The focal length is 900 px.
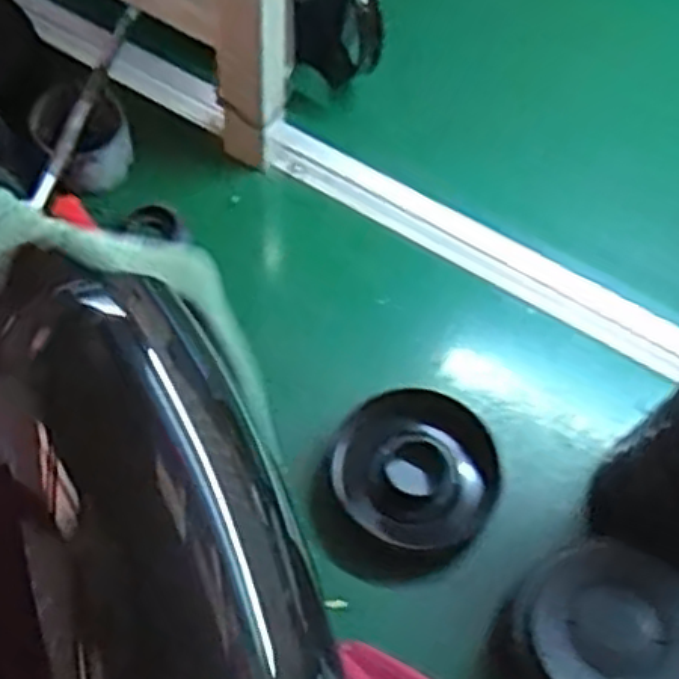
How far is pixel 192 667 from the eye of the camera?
291mm

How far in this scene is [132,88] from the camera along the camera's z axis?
2.721ft

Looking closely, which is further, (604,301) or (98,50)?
(98,50)

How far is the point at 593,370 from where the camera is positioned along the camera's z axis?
0.710 metres

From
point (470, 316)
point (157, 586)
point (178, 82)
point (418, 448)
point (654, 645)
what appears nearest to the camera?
point (157, 586)

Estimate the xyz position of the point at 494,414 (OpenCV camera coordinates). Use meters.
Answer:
(0.118, 0.059, 0.688)

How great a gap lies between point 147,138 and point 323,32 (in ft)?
0.568

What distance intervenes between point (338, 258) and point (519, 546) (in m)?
0.272

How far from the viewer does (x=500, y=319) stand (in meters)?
0.731

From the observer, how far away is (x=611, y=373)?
0.708 m

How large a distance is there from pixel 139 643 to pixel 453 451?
397mm

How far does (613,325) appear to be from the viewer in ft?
2.412

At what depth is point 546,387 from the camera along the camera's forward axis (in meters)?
0.698

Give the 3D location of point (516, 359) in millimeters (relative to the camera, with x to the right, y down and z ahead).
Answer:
(139, 18, 710)

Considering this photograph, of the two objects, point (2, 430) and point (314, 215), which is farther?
point (314, 215)

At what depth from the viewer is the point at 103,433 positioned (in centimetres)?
31.0

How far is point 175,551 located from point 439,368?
1.366ft

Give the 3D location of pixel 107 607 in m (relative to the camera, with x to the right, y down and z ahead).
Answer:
(-0.080, 0.093, 0.299)

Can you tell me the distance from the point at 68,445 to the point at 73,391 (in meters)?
0.020

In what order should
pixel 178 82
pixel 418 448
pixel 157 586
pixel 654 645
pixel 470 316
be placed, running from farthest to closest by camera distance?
pixel 178 82
pixel 470 316
pixel 418 448
pixel 654 645
pixel 157 586

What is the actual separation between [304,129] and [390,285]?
0.174 metres

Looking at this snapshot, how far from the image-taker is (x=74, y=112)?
0.732 m

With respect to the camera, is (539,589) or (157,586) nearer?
(157,586)
